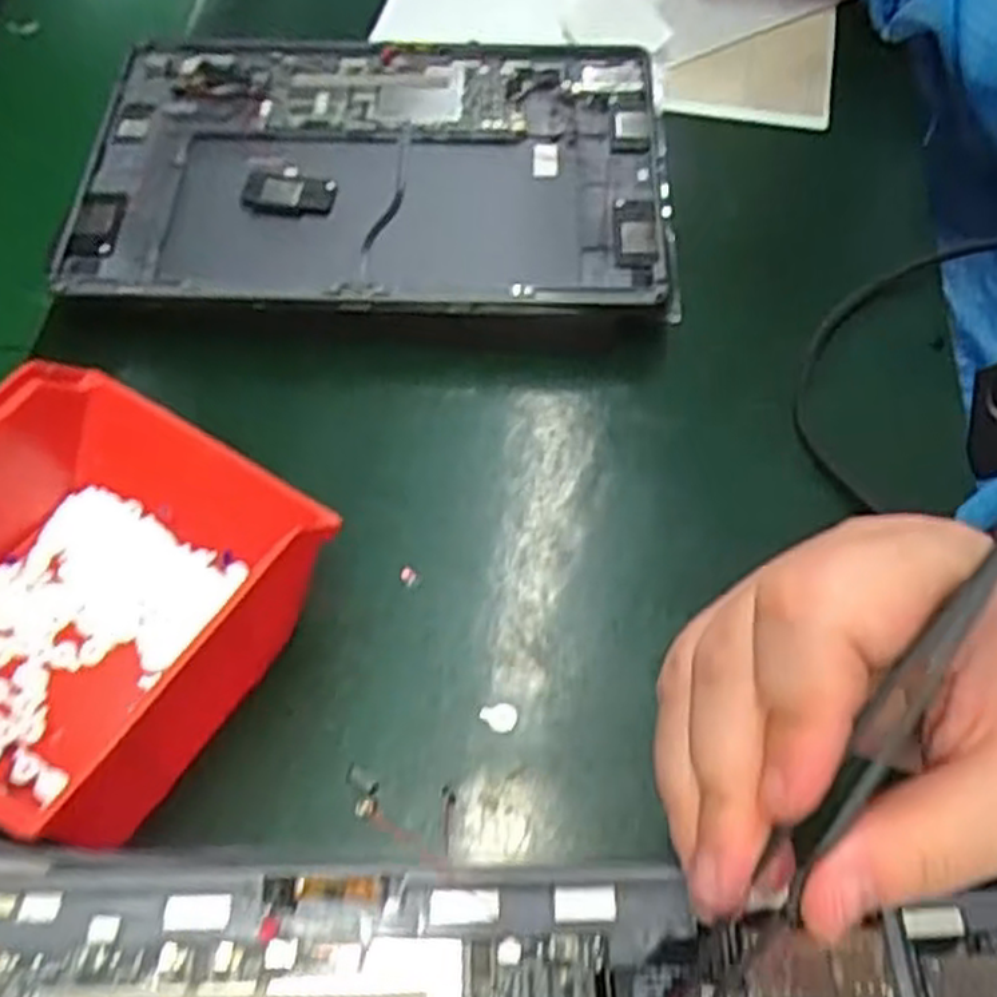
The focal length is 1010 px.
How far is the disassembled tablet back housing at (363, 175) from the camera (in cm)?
45.3
